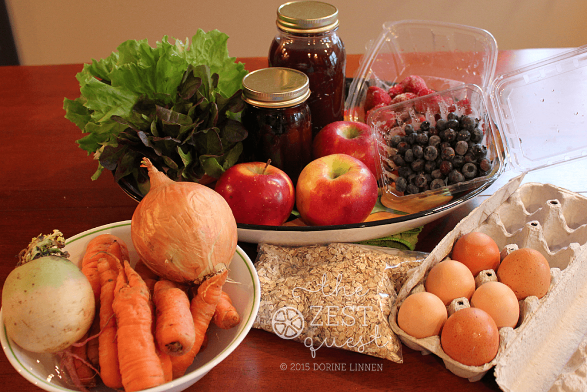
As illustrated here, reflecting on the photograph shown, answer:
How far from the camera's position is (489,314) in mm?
557

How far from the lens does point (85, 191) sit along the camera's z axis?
0.93 m

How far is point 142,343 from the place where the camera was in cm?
49

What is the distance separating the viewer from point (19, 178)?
97 centimetres

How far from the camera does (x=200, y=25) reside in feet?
7.53

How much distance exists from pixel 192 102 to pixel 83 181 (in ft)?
1.20

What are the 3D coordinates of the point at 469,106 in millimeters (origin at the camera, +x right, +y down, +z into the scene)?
(364, -185, 887)

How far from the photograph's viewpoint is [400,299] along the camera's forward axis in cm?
60

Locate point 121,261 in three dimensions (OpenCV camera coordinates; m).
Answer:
(-0.24, 0.09, 0.60)

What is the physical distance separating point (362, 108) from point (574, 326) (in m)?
0.66

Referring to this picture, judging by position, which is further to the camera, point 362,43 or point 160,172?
point 362,43

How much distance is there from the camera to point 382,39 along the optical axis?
3.86ft

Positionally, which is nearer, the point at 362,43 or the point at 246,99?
the point at 246,99

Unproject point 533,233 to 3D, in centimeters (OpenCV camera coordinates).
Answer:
(38, 6, 68)

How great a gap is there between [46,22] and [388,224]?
7.79ft

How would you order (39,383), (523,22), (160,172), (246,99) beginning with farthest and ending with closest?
(523,22) → (246,99) → (160,172) → (39,383)

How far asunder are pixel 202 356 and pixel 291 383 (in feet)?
0.40

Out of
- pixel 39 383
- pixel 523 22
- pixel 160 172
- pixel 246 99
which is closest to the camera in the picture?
pixel 39 383

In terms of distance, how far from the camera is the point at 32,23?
7.55 ft

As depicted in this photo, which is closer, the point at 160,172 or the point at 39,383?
the point at 39,383

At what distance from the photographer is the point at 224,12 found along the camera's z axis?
2.24 meters

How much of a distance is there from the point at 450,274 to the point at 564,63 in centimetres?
55

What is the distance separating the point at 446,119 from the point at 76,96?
1.04 metres
